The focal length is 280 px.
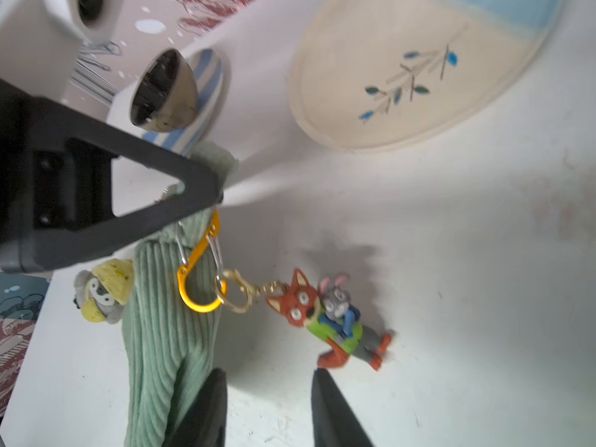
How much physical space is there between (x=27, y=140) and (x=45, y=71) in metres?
0.05

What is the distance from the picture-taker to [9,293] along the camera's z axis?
0.54 m

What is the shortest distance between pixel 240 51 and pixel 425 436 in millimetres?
439

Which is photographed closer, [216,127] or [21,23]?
[21,23]

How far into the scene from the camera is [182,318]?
13.2 cm

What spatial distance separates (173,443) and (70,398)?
47.5cm

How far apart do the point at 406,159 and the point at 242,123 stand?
0.21 metres

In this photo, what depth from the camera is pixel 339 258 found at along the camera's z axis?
22.8 centimetres

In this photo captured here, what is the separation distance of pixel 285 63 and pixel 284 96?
4.7 cm

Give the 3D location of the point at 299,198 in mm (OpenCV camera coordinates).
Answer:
(0, -22, 265)

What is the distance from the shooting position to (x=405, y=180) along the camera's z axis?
0.721 feet

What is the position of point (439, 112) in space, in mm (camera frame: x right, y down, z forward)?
(99, -73, 213)

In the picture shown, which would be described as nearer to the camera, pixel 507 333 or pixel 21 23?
pixel 21 23

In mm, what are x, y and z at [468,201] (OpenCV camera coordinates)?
(107, -13, 195)

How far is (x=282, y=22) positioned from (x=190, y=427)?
1.357ft

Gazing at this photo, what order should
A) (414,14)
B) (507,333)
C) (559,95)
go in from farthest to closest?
(414,14) → (559,95) → (507,333)

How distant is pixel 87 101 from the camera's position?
66.4 cm

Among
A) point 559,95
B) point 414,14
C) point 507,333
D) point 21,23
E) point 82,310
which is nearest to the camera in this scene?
point 21,23

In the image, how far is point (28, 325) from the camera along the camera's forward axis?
56.3 cm

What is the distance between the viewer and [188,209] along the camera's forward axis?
120 millimetres

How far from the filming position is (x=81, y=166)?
113 millimetres

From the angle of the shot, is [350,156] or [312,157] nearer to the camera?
[350,156]

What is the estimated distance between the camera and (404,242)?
0.680 feet
